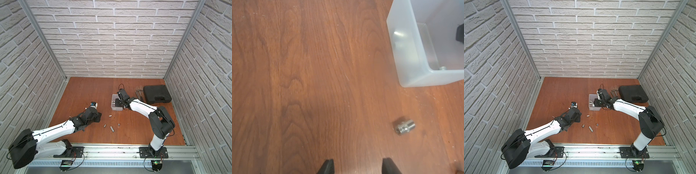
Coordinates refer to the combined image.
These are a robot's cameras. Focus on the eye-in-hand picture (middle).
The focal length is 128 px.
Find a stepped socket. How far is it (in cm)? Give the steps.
Location: (404, 128)
Opposite edges: (395, 130), (414, 123)
Size in the image = √((414 − 395)² + (130 − 123)²) = 20 px
Actual size ≈ 2.9 cm
Depth = focal length × actual size / size in the image = 128 × 2.9 / 20 = 18.6 cm
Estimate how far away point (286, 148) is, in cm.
15.4
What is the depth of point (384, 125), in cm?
18.9
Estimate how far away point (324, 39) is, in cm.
20.6
